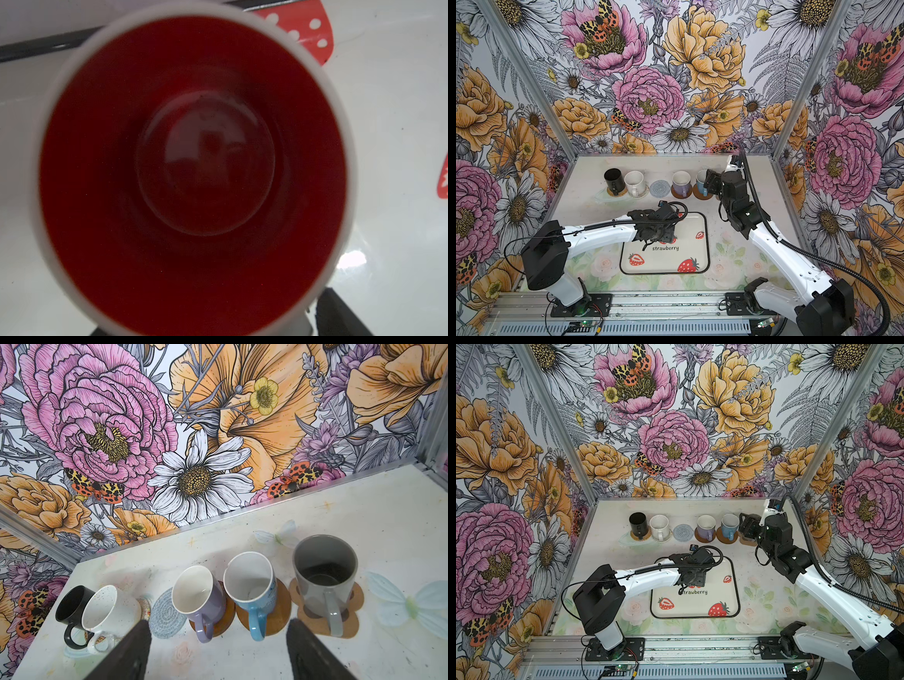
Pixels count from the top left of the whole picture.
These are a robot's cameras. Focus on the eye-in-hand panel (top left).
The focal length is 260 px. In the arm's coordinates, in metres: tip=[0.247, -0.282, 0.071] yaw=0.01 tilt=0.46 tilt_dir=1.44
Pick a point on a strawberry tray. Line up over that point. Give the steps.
Strawberry tray: at (432, 95)
Going straight down, the gripper lands at: (229, 308)
Gap right in the image ≈ 0.124 m
Gap up in the image ≈ 0.085 m
Image right, in the arm's axes = (cos(yaw), sin(yaw)) = (cos(0.01), sin(0.01)) = (1.000, 0.010)
Image up, in the arm's axes = (-sin(yaw), cos(yaw)) = (-0.010, 1.000)
Move = gap right × image right + gap up × image up = 0.124 × (1.000, 0.010) + 0.085 × (-0.010, 1.000) = (0.123, 0.086) m
Target = tip + move = (0.247, -0.282) + (0.123, 0.086) = (0.370, -0.196) m
Distance to move = √(0.123² + 0.086²) = 0.150 m
Lined up already (within 0.02 m)? 0.150 ≥ 0.02, so no
